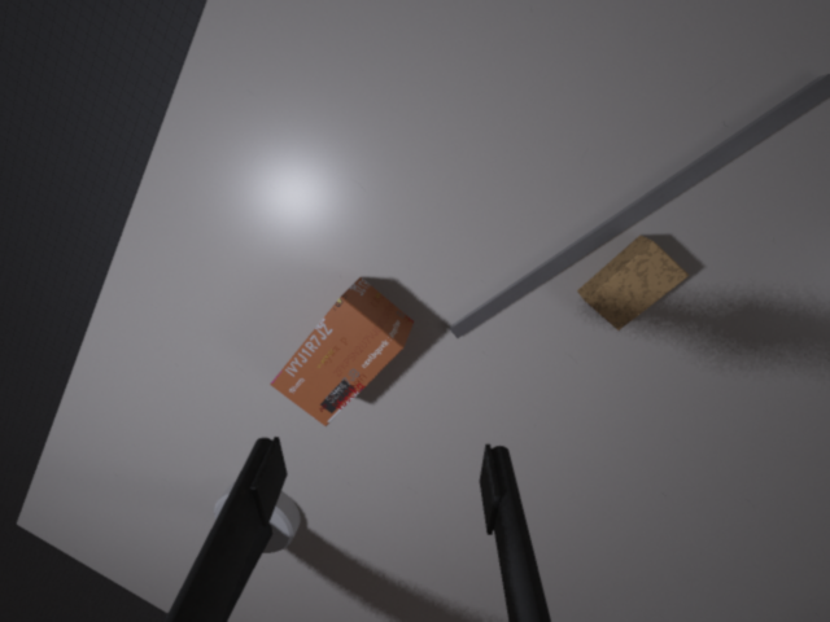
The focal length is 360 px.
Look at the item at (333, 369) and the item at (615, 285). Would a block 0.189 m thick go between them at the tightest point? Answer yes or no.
no
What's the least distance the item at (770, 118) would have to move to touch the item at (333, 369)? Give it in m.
0.028
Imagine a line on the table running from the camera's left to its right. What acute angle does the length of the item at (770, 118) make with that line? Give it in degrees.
40
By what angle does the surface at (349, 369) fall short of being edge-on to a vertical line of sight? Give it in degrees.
90
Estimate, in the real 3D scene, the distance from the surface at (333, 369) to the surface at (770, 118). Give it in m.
0.298
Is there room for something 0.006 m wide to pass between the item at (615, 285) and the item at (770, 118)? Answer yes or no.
yes
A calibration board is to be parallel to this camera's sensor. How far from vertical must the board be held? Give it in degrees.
66
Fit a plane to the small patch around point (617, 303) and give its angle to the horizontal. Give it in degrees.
0
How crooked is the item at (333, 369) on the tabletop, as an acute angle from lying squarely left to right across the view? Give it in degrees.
50
